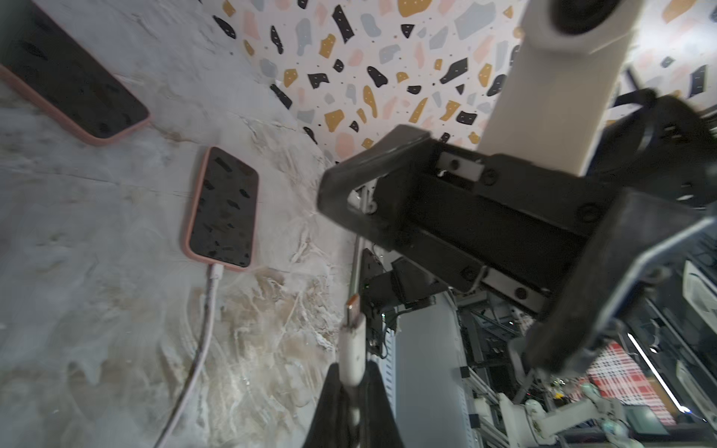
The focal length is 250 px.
**Question:** The point at (267, 114) is how far from the camera? Roughly is fine. Don't use digits.
**Answer:** Eighteen inches.

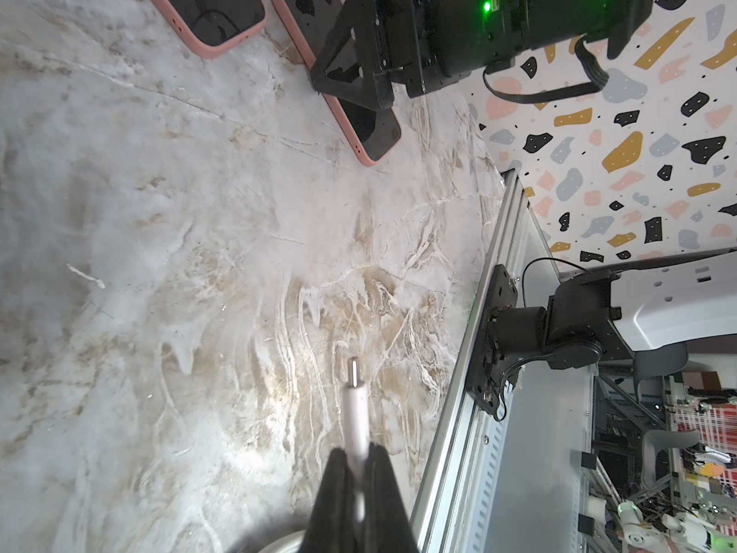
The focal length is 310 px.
**Question:** The point at (301, 535) is how far from the camera? Roughly is fine. Don't use digits.
**Answer:** Seven inches.

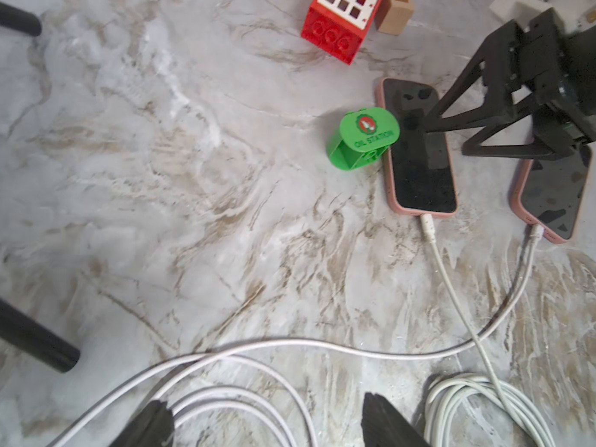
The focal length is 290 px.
**Question:** The point at (48, 55) is how far from the camera? Roughly is fine. Don't use digits.
**Answer:** Ten inches.

